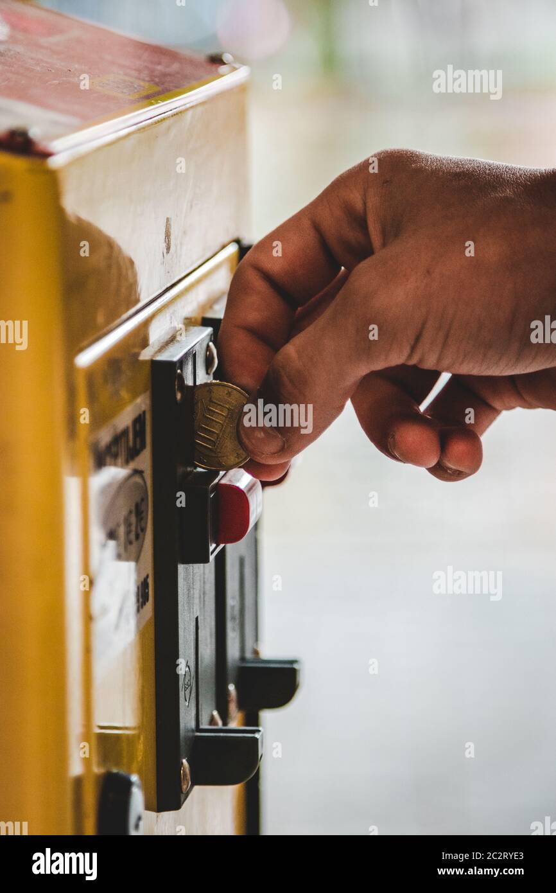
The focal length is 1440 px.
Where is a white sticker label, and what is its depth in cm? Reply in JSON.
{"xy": [121, 533], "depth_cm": 33.2}
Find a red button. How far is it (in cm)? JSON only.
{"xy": [237, 505], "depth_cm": 38.1}
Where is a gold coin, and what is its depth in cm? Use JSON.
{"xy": [217, 426], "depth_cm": 38.1}
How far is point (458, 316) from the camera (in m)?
0.39
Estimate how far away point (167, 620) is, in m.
0.36
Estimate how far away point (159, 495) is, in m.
0.36
